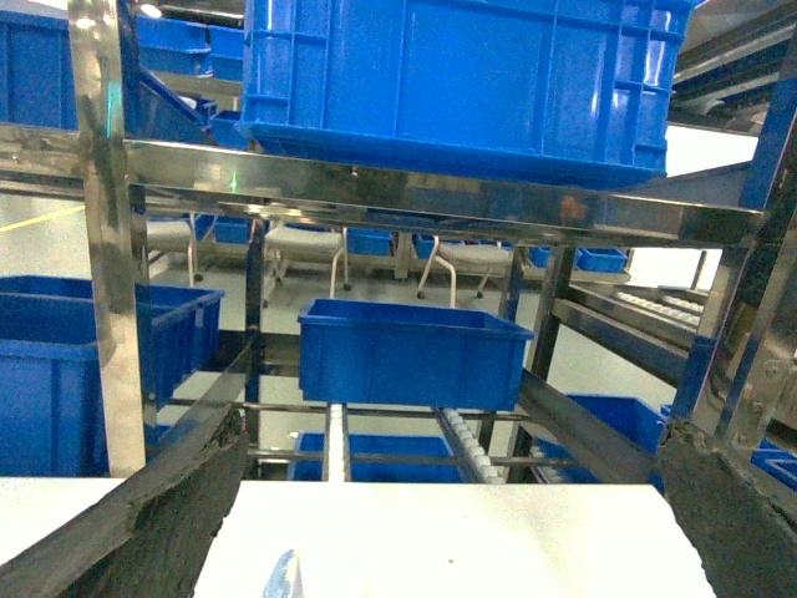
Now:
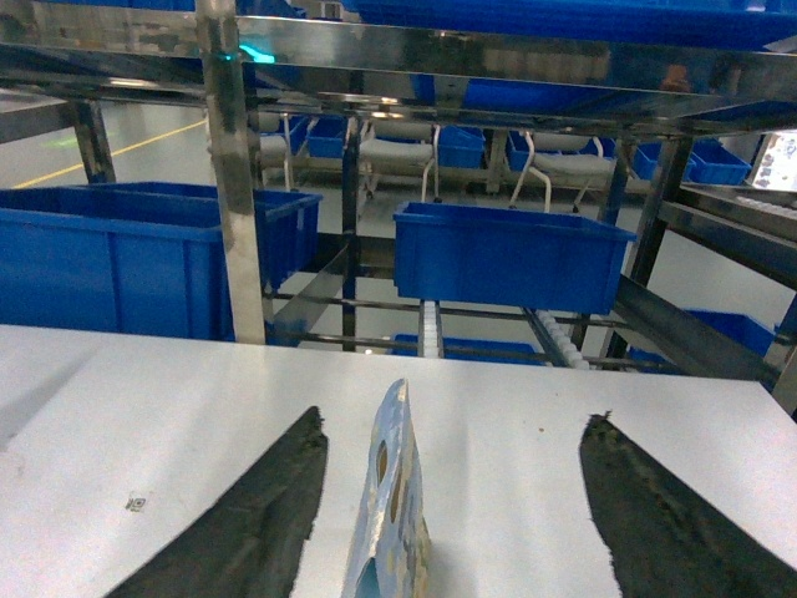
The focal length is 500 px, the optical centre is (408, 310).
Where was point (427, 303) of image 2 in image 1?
[334, 407]
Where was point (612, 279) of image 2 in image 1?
[514, 377]
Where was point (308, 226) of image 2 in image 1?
[208, 324]
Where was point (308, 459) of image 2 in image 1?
on the gripper
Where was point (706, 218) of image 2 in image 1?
[593, 317]
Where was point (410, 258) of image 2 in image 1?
[315, 360]
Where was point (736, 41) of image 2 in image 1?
[602, 184]
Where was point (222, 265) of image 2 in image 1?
[97, 387]
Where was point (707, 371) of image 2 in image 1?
[607, 469]
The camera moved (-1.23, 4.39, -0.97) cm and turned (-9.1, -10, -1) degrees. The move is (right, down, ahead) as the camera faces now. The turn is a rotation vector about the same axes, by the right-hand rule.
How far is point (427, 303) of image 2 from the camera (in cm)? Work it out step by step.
Same point in image 1: (334, 407)
Lens distortion: small
Corrected for the turn = (334, 407) rotated by (9.1, 10, 1) degrees = (422, 325)
Disparity in y = 325 − 303 = 22 px
Pixels from centre = 325 − 310 = 15 px
Depth = (focal length × move down − pixels from centre × move ahead) ÷ disparity = (500 × 4.39 − 15 × (-0.97)) ÷ 22 = (2195 − (-14.55)) ÷ 22 = 2209.55 ÷ 22 = 100.4 cm
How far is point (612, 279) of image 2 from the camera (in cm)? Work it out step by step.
Same point in image 1: (514, 377)
Lens distortion: small
Corrected for the turn = (514, 377) rotated by (9.1, 10, 1) degrees = (608, 301)
Disparity in y = 301 − 279 = 22 px
Pixels from centre = 301 − 310 = -9 px
Depth = (focal length × move down − pixels from centre × move ahead) ÷ disparity = (500 × 4.39 − (-9) × (-0.97)) ÷ 22 = (2195 − 8.73) ÷ 22 = 2186.27 ÷ 22 = 99.4 cm
